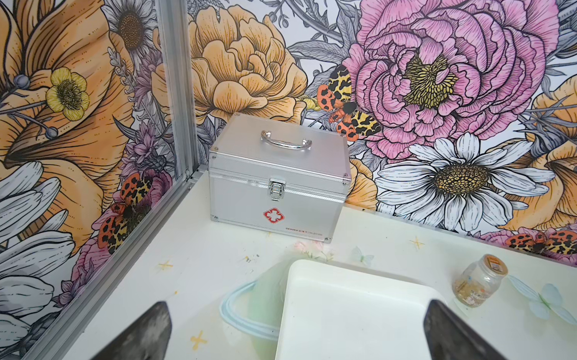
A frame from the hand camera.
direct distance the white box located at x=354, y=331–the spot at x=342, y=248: 15.2 cm
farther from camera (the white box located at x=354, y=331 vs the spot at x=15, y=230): The white box located at x=354, y=331
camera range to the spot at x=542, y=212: 54.8 cm
